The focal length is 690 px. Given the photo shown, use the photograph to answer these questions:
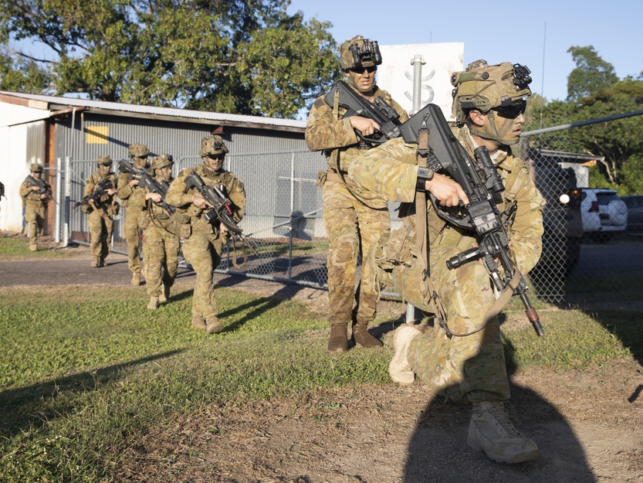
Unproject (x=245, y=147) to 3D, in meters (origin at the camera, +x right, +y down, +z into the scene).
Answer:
(-2.48, -3.08, 22.40)

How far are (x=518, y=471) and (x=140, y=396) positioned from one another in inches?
89.5

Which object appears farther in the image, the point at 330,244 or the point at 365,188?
the point at 330,244

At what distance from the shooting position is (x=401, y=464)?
3512 millimetres

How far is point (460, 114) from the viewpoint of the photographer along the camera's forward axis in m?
4.11

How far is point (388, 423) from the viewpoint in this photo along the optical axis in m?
4.13

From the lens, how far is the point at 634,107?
37.3 m

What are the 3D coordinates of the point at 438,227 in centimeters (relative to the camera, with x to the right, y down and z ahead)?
(70, -8, 412)

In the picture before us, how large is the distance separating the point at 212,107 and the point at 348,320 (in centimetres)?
2801

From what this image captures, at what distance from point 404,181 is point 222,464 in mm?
1757

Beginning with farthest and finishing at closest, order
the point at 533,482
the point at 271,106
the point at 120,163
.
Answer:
1. the point at 271,106
2. the point at 120,163
3. the point at 533,482

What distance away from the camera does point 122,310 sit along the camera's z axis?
8805 millimetres

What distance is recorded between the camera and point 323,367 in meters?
5.17

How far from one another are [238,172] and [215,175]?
11.9 m

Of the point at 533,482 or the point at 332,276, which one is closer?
the point at 533,482

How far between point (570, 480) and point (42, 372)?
4059mm

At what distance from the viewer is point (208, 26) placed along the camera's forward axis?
30660 mm

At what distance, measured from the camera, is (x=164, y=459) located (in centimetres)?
341

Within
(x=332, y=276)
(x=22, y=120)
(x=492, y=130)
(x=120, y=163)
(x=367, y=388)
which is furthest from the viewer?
(x=22, y=120)

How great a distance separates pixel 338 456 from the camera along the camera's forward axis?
3.59 metres

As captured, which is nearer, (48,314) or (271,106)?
(48,314)

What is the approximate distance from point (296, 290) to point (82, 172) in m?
9.99

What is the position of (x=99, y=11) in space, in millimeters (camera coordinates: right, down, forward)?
(-10085, -10400, 30911)
